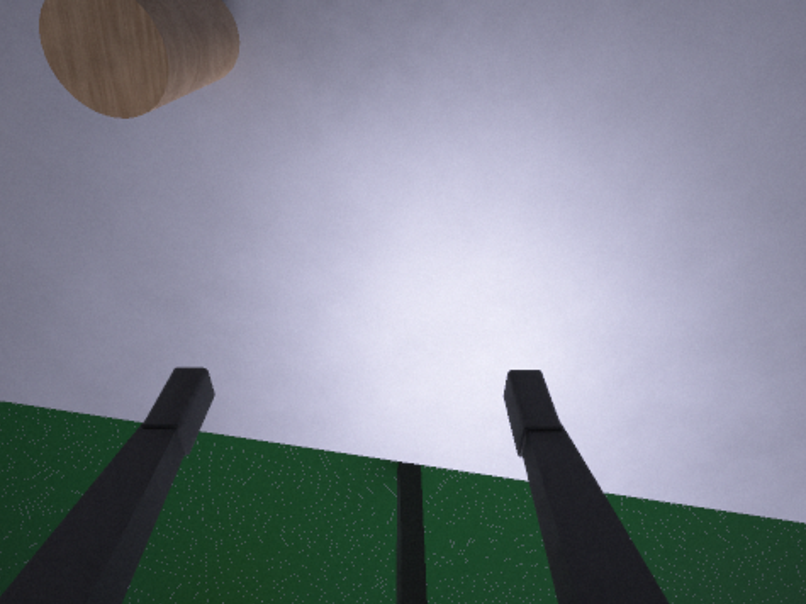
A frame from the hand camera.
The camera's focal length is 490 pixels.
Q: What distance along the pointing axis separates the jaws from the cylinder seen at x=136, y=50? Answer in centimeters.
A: 6.1 centimeters.
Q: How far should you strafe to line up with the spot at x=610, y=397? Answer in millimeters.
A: 148 millimeters right, roughly.
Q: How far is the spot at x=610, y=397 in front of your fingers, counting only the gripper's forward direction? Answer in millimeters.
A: 131 millimeters.
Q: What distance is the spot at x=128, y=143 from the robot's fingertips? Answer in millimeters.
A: The gap is 181 millimeters.
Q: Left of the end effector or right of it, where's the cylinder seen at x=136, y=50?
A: left
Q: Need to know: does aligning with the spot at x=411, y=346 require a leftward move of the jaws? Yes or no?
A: No
